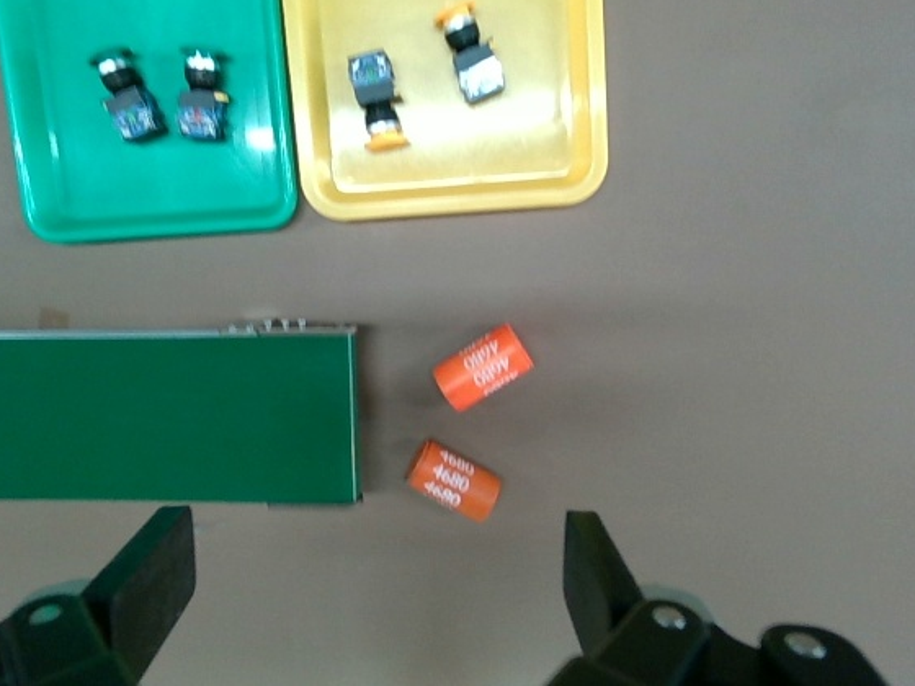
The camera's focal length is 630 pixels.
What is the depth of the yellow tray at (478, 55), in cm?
54.5
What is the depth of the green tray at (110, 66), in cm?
56.0
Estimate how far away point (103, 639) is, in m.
0.108
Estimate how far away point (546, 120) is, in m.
0.560
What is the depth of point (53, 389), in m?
0.545
